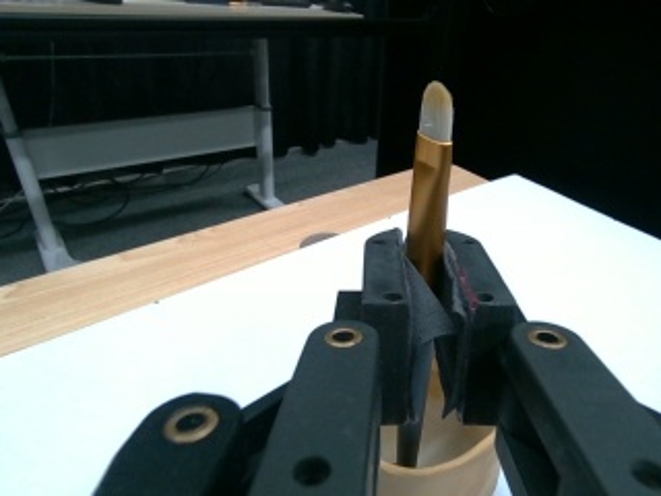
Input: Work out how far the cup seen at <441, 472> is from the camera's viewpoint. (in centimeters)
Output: I'd say 10.7 centimeters.
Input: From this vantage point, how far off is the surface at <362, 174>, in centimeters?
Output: About 216.3 centimeters.
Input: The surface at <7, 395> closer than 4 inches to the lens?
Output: No.
